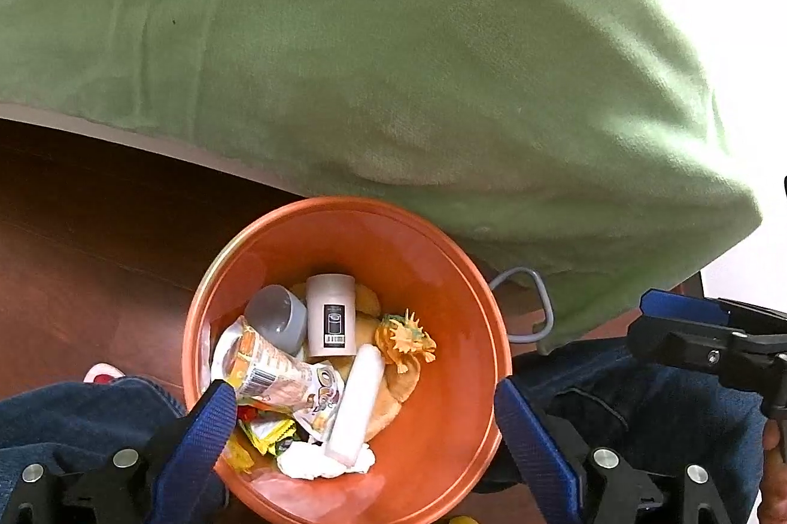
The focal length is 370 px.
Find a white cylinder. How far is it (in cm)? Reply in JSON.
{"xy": [329, 296], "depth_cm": 34.1}
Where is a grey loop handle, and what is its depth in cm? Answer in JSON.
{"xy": [502, 278], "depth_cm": 29.0}
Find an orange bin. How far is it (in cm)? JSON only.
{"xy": [442, 440], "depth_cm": 30.6}
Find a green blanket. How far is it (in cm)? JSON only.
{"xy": [489, 67], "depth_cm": 15.8}
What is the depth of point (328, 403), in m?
0.311
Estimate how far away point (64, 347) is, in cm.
35.9
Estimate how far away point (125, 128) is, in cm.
23.1
